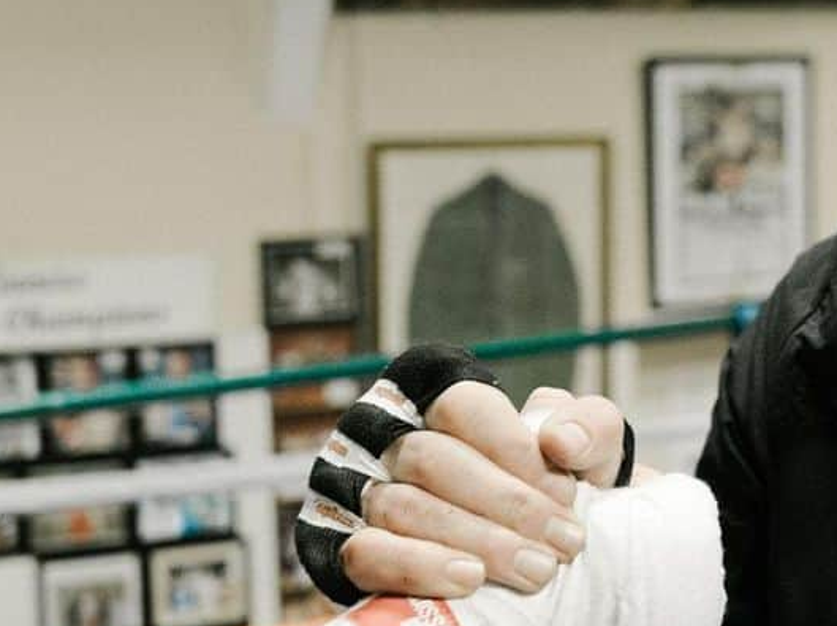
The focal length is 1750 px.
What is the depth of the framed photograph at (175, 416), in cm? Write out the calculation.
Edges: (177, 343), (177, 455)
Real size ~ 36.0 cm
Size in pixels = 455 - 343 = 112 px
Depth = focal length * real size / size in pixels = 1750 * 36.0 / 112 = 562.5 cm
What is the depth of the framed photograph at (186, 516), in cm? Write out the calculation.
Edges: (135, 524), (235, 513)
Real size ~ 32.2 cm
Size in pixels = sqrt((235 - 135)**2 + (524 - 513)**2) = 101 px
Depth = focal length * real size / size in pixels = 1750 * 32.2 / 101 = 557.9 cm
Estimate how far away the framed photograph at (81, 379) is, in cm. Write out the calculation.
Edges: (88, 350), (88, 461)
Real size ~ 35.4 cm
Size in pixels = 461 - 350 = 111 px
Depth = focal length * real size / size in pixels = 1750 * 35.4 / 111 = 558.1 cm
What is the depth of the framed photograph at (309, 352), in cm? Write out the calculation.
Edges: (309, 322), (309, 416)
Real size ~ 30.9 cm
Size in pixels = 416 - 322 = 94 px
Depth = focal length * real size / size in pixels = 1750 * 30.9 / 94 = 575.3 cm
